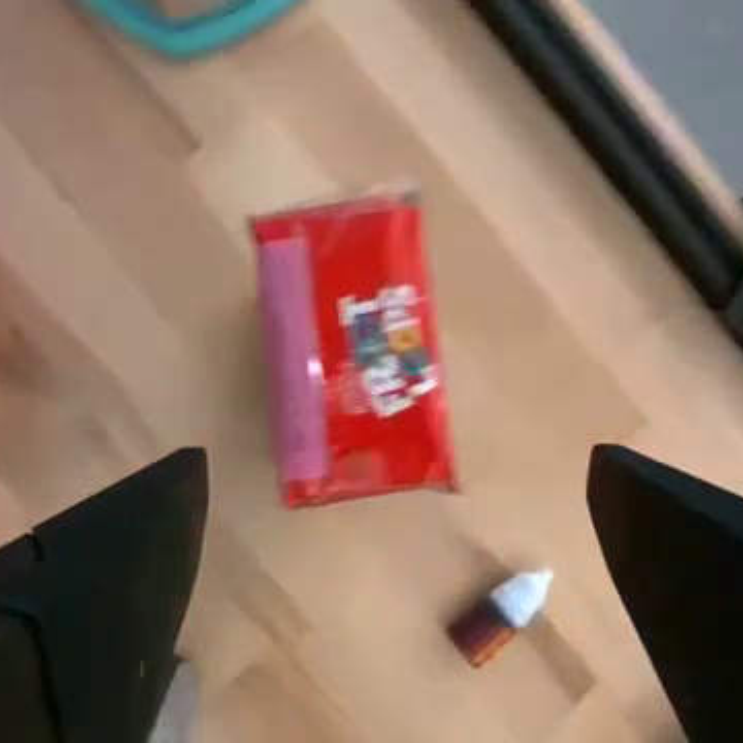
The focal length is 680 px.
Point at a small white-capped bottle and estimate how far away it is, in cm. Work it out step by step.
Location: (496, 614)
Edge pixels: (458, 651), (549, 570)
Size in pixels = sqrt((549 - 458)^2 + (651 - 570)^2) = 122 px
Actual size ≈ 4.9 cm
Distance from the camera = focal length * actual size / size in pixels = 680 * 4.9 / 122 = 27.3 cm
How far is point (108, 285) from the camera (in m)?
0.269
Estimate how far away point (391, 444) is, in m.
0.153
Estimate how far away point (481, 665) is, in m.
0.262
